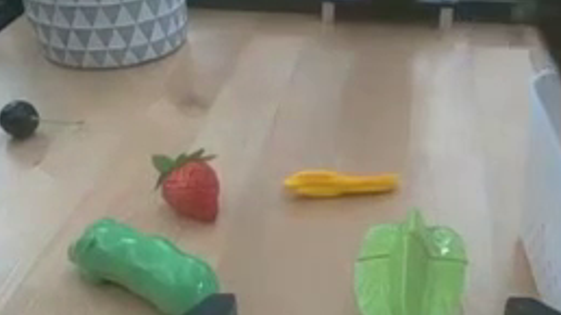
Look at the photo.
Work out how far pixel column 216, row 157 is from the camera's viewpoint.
458 mm.

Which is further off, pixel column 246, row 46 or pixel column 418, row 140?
Pixel column 246, row 46.

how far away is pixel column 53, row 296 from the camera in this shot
345 mm.

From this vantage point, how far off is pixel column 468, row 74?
562 mm.

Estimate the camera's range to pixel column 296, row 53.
601 mm.

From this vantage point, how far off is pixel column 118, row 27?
563 mm.

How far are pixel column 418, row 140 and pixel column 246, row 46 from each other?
204 mm.

